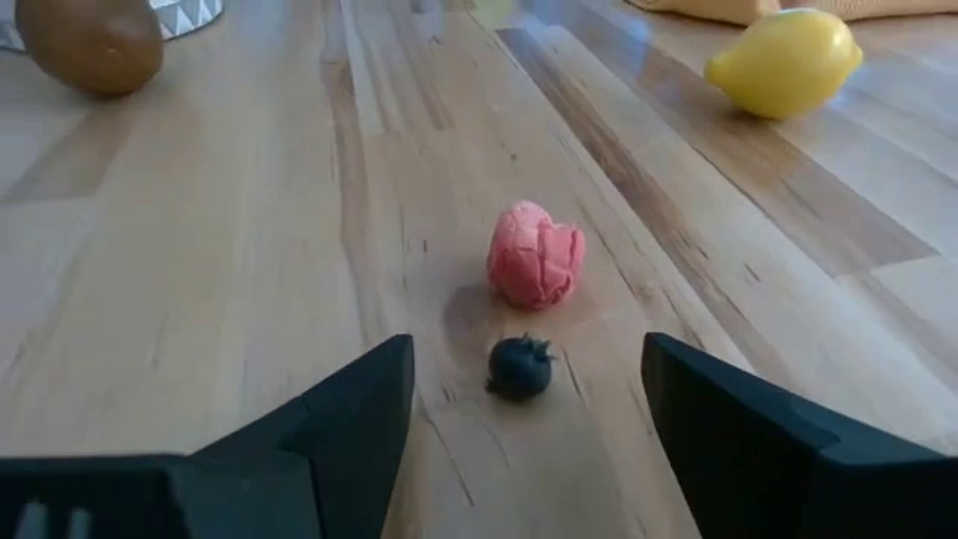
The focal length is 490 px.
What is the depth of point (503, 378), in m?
0.117
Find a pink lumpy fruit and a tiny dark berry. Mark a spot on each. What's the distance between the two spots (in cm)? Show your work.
Pink lumpy fruit: at (535, 253), depth ≈ 12.7 cm
Tiny dark berry: at (521, 367), depth ≈ 11.6 cm
Offset in the image plane ≈ 2.8 cm
Depth offset = 12.7 − 11.6 = 1.1 cm
Distance = √(offset in the image plane² + depth offset²) = √(2.8² + 1.1²) = 3.0 cm
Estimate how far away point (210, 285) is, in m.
0.147
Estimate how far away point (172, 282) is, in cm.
14.8
